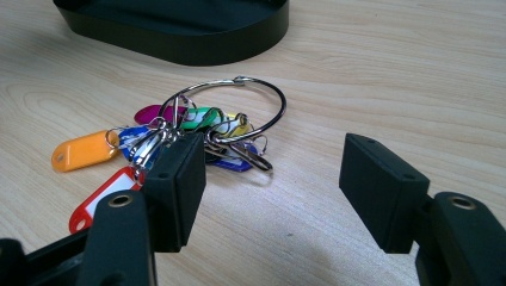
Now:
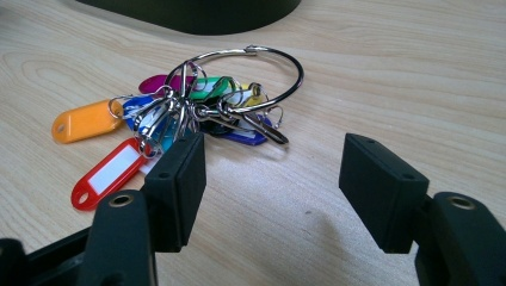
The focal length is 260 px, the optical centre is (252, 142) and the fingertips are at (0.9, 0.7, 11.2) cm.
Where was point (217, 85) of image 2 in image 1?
[207, 116]
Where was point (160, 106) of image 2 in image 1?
[154, 137]
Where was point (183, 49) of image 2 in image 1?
[176, 80]
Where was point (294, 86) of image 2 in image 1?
[279, 114]
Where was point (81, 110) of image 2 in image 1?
[80, 140]
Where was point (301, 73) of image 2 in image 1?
[284, 101]
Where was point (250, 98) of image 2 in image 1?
[237, 127]
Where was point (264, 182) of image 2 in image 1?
[249, 207]
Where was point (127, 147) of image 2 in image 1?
[122, 175]
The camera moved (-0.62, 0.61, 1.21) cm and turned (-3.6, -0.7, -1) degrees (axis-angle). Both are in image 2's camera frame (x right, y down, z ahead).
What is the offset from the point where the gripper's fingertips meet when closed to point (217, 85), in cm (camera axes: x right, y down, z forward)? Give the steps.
Match in image 1: (207, 116)
Lens distortion: small
With the camera's turn undone = (207, 116) rotated by (3.6, 0.7, 1) degrees = (211, 99)
Disparity in y = 99 - 85 = 14 px
Pixels from centre = 99 - 142 = -43 px
Depth = (focal length × move down - pixels from centre × move ahead) / disparity = (260 × 0.61 - (-43) × 1.21) / 14 = (158.6 - (-52.03)) / 14 = 210.63 / 14 = 15.0 cm
Right of the camera = (x - centre x) × depth / focal length = (217 - 252) × 15.0 / 260 = -2.0 cm
Down from the camera = (y - centre y) × depth / focal length = (85 - 142) × 15.0 / 260 = -3.3 cm
From the fingertips = (right, down, depth) - fingertips = (-2.0, -3.3, 15.0) - (0.9, 0.7, 11.2) = (-2.9, -4.0, 3.8) cm
If I closed now, would that point be between the fingertips? no
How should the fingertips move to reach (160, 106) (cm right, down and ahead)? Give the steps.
Match in image 1: (154, 137)
Lens distortion: small
With the camera's turn undone = (154, 137) rotated by (3.6, 0.7, 1) degrees = (158, 119)
Disparity in y = 119 - 106 = 13 px
Pixels from centre = 119 - 142 = -23 px
Depth = (focal length × move down - pixels from centre × move ahead) / disparity = (260 × 0.61 - (-23) × 1.21) / 13 = (158.6 - (-27.83)) / 13 = 186.43 / 13 = 14.3 cm
Right of the camera = (x - centre x) × depth / focal length = (160 - 252) × 14.3 / 260 = -5.1 cm
Down from the camera = (y - centre y) × depth / focal length = (106 - 142) × 14.3 / 260 = -2.0 cm
From the fingertips = (right, down, depth) - fingertips = (-5.1, -2.0, 14.3) - (0.9, 0.7, 11.2) = (-6.0, -2.7, 3.1) cm
If I closed now, would that point be between the fingertips? no
